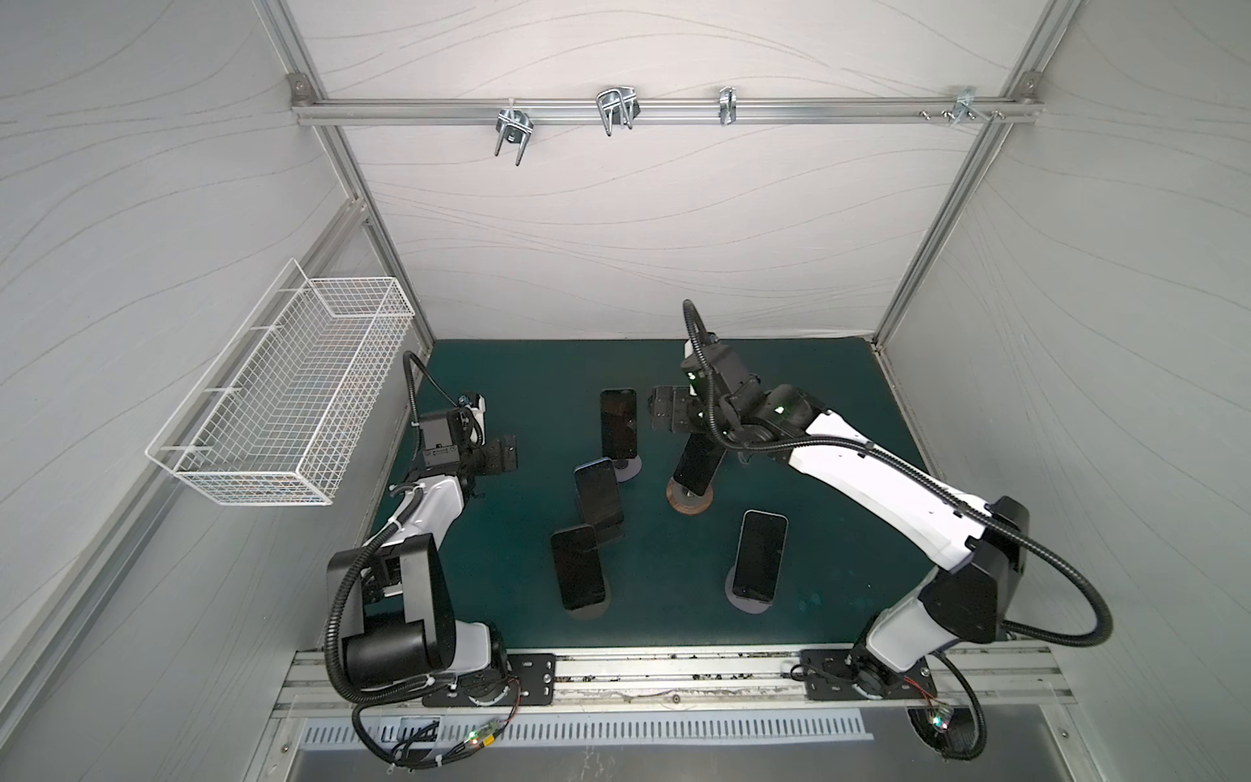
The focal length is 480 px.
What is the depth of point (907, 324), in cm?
120.4
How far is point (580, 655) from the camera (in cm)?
78.5
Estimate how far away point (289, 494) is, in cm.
58.2
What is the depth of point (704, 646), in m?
0.790
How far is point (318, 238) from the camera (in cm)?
84.9
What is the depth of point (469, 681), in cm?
69.0
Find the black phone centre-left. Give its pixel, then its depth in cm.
(597, 488), 82.2 cm
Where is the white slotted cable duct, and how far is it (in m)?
(418, 738), 0.721 m
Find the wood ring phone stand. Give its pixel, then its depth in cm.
(684, 501), 95.0 cm
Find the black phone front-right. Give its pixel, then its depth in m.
(755, 565), 0.792 m
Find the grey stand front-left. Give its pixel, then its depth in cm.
(588, 613), 80.7 cm
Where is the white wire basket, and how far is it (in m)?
(287, 407), 0.704 m
